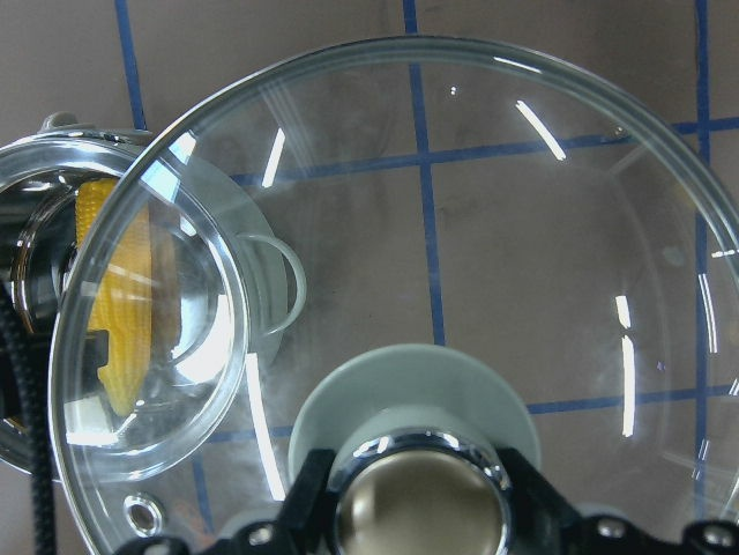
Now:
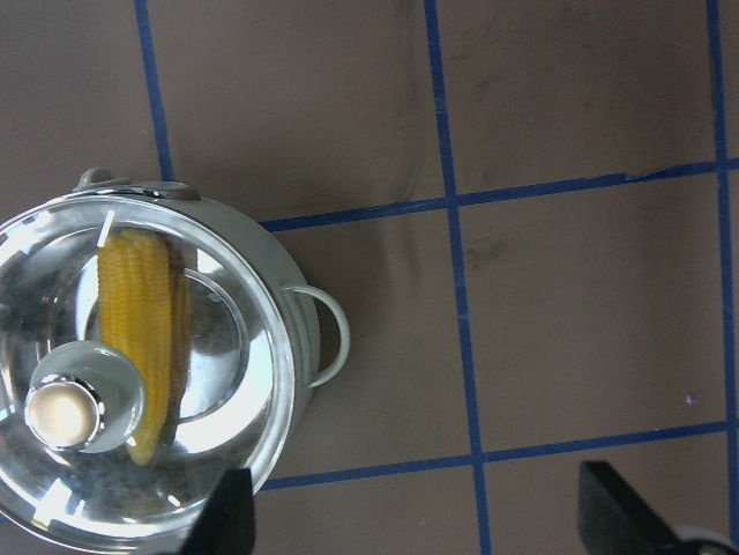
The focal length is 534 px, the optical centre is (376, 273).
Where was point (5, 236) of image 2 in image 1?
out of view
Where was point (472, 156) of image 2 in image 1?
[446, 112]
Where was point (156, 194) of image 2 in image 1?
[116, 139]
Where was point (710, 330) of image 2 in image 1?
[684, 296]
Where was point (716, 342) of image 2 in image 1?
[689, 309]
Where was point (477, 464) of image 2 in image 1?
hidden
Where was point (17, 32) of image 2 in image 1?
out of view
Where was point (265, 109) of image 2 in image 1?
[237, 60]
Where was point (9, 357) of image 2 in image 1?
out of view
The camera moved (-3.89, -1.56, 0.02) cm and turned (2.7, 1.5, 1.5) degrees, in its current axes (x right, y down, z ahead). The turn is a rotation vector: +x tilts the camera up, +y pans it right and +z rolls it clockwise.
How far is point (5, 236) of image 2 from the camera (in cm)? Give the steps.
Match in image 1: out of view, so can't triangulate
Estimated depth ≈ 33.5 cm
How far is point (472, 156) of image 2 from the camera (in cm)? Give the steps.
Match in image 1: (446, 112)
Lens distortion: small
With the camera's turn undone = (446, 112) rotated by (-2.7, -1.5, -1.5) degrees = (427, 138)
Shift in x = 427 - 472 = -45 px
Pixels from centre = 427 - 376 = 51 px
Depth = (focal length × move right - pixels from centre × move ahead) / shift = (534 × (-3.89) - 51 × 0.02) / (-45) = (-2077.26 - 1.02) / (-45) = -2078.28 / (-45) = 46.2 cm
